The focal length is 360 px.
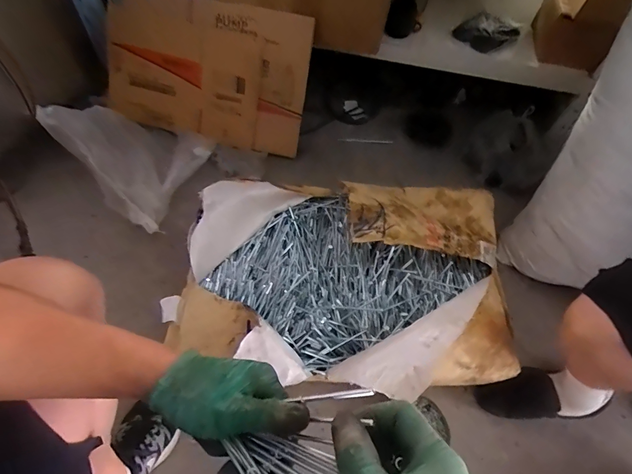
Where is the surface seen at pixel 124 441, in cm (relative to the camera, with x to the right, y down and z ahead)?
(-33.7, 36.1, 64.2)

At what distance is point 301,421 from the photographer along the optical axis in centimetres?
28.9

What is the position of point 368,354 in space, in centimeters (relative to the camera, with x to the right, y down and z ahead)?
(10.2, 22.8, 70.5)

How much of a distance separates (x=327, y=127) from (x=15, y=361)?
42.50 inches

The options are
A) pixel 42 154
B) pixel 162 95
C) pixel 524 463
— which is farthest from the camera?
pixel 162 95

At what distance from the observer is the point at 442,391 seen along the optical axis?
0.79 metres

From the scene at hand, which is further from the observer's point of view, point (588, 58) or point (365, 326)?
point (588, 58)

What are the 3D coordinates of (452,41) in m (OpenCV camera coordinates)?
(0.397, -0.566, 1.054)

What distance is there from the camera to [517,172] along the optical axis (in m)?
1.13

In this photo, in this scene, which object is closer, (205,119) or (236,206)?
(236,206)

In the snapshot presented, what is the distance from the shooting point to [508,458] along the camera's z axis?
0.74m

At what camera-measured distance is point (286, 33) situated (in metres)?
1.00

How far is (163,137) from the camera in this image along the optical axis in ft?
3.62

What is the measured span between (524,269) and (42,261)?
97.8 centimetres

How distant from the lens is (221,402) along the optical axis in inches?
11.38

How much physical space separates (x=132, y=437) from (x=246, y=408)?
50.4 centimetres

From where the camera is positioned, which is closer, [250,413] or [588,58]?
[250,413]

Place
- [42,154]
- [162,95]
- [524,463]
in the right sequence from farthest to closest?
[162,95]
[42,154]
[524,463]

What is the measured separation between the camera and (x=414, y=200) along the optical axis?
0.91 m

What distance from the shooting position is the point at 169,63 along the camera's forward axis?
1.10 m

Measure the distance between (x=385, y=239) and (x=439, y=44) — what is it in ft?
2.23

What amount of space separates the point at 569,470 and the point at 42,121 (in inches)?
58.45

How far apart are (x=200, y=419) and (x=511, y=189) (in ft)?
3.66
